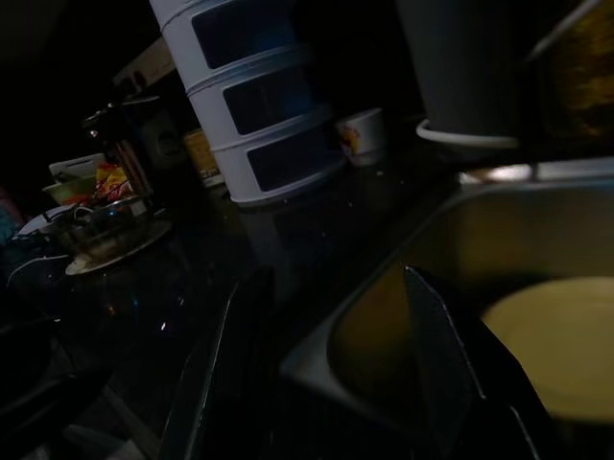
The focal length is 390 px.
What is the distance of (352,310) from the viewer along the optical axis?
344mm

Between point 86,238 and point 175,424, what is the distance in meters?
0.64

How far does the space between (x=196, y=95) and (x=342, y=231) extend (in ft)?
1.09

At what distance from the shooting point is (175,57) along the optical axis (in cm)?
57.7

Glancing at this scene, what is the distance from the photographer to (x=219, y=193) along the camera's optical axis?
0.88 m

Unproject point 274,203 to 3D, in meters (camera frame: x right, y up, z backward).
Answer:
(-0.057, 0.031, -0.633)

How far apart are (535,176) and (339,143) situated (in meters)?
0.31

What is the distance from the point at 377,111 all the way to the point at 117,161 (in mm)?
590

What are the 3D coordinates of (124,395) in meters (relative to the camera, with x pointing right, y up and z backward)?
(-0.126, -0.117, -0.262)

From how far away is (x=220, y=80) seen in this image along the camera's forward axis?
0.57 meters

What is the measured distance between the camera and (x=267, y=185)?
25.00 inches

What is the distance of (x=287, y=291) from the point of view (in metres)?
0.36

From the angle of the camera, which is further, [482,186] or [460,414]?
[482,186]

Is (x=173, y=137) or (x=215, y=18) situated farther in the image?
(x=173, y=137)

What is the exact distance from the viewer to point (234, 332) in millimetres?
79

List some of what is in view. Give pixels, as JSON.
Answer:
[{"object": "yellow plate", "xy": [557, 339]}, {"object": "white tiered rack", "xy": [249, 105]}]

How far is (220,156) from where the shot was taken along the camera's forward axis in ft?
2.07

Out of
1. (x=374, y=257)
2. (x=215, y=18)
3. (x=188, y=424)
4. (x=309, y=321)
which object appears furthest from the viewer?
(x=215, y=18)
